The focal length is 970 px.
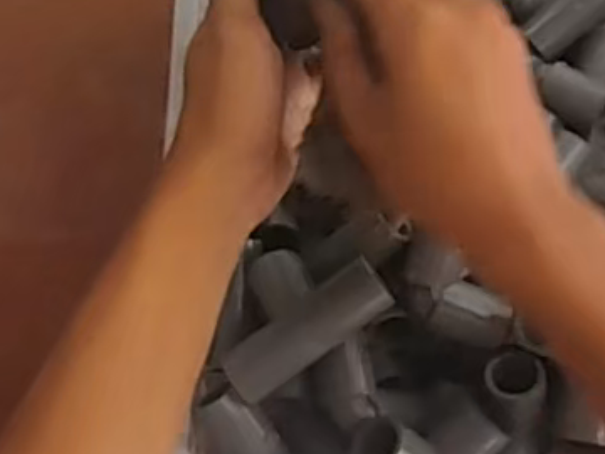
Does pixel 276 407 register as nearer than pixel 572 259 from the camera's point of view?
No

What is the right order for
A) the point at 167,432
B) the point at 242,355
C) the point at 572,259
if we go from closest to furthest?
the point at 572,259
the point at 167,432
the point at 242,355

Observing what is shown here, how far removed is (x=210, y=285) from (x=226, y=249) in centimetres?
1.7

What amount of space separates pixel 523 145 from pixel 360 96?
0.069 m

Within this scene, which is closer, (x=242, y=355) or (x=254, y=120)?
(x=254, y=120)

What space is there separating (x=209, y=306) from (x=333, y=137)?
88 millimetres

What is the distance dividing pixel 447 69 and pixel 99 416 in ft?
0.601

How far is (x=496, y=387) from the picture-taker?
18.91 inches

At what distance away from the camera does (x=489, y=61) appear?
1.186 feet

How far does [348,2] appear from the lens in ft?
1.296

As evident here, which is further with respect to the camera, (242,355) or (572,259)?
(242,355)

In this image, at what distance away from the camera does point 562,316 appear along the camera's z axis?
0.349 metres

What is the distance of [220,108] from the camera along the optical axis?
40.8cm

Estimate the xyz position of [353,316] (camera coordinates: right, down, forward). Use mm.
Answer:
(25, 44, 477)

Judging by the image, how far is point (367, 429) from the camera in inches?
18.74

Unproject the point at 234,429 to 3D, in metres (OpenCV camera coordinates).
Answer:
(-0.034, 0.100, 0.489)

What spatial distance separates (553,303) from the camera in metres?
0.349

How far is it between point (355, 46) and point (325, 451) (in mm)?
216

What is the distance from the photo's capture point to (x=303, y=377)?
0.503 m

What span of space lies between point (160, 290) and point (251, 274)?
0.410ft

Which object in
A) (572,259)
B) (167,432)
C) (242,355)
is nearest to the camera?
(572,259)

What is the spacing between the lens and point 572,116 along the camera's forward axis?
545mm

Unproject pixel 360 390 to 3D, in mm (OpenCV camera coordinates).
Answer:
(29, 81, 485)
